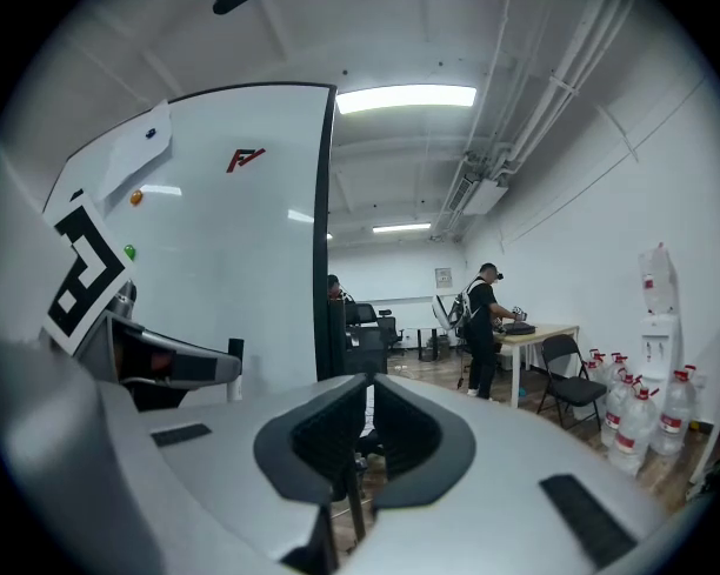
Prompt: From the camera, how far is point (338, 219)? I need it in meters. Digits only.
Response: 4.20

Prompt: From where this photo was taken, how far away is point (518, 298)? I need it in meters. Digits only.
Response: 2.47

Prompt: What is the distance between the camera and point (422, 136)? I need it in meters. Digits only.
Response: 1.99

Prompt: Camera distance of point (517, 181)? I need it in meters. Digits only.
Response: 2.05

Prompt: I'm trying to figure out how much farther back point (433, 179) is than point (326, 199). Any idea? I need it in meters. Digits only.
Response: 2.62

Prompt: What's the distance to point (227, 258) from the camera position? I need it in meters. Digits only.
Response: 0.21

